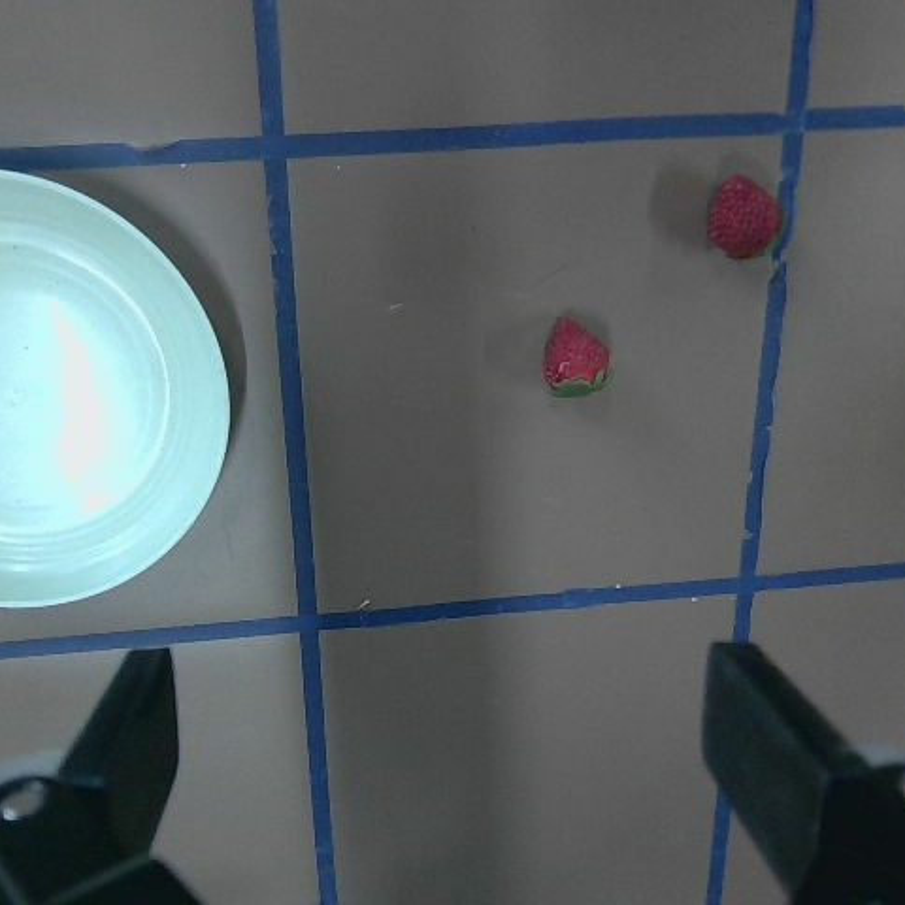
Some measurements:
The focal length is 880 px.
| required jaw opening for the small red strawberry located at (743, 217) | 3.3 cm |
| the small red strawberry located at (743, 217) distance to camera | 39.2 cm |
